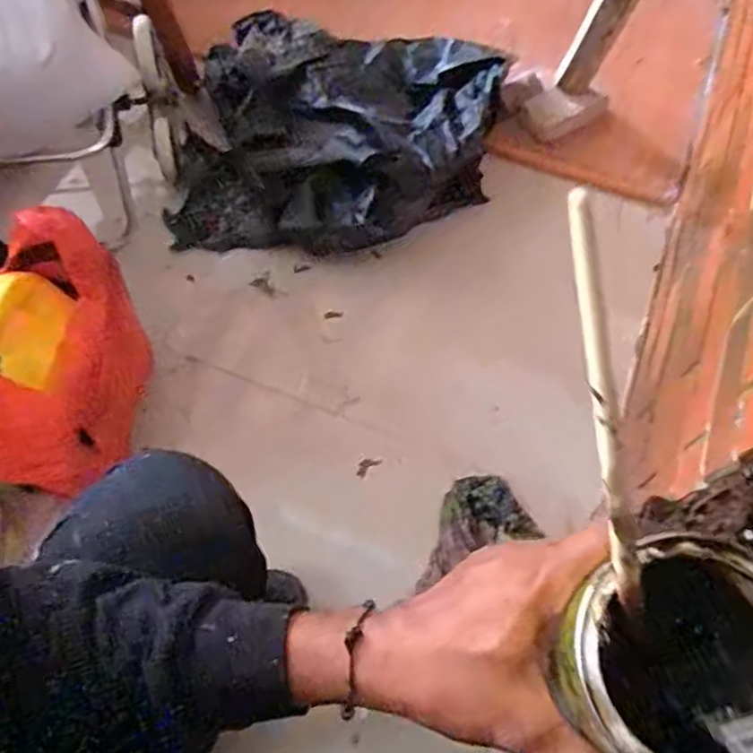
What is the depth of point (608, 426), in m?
0.228
